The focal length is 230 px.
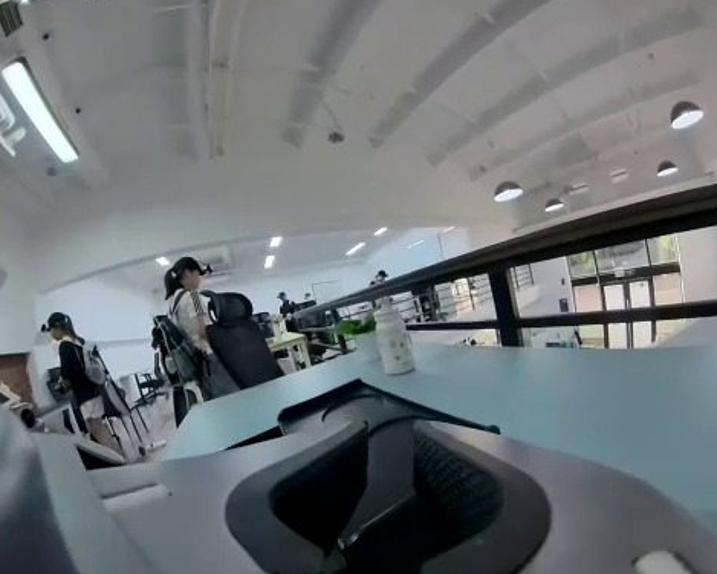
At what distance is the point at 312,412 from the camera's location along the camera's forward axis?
0.959 feet

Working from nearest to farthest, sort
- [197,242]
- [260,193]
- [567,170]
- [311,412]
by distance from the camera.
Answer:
[311,412] → [197,242] → [260,193] → [567,170]

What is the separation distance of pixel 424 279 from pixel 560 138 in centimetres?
520.0

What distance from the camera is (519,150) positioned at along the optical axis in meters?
3.677

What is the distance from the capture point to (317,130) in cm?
313.8

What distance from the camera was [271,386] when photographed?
724mm

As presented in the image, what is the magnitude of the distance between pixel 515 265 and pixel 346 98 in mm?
3361

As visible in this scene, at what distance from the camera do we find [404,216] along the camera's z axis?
403.0cm

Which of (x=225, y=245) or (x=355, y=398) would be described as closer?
(x=355, y=398)

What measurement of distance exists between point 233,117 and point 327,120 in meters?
1.303

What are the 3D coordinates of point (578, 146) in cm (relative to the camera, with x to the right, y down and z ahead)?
(429.1, -297.7, 307.7)

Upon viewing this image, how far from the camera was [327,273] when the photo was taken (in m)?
5.853

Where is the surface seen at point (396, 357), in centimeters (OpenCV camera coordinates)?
(9.0, 16.9, 53.3)

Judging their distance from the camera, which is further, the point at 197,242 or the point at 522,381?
the point at 197,242

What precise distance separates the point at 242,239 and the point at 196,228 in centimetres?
61.7

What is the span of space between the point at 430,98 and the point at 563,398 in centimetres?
409.4

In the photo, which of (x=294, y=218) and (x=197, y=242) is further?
(x=294, y=218)

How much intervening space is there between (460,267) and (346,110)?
336.9cm

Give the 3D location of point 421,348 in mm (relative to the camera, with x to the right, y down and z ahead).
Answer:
(206, 203, 727)

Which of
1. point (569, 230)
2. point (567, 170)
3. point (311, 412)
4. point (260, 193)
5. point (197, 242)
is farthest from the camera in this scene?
point (567, 170)

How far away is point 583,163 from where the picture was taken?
337.1 centimetres

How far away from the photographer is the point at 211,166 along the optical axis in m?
2.790

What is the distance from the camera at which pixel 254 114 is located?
2.539 meters
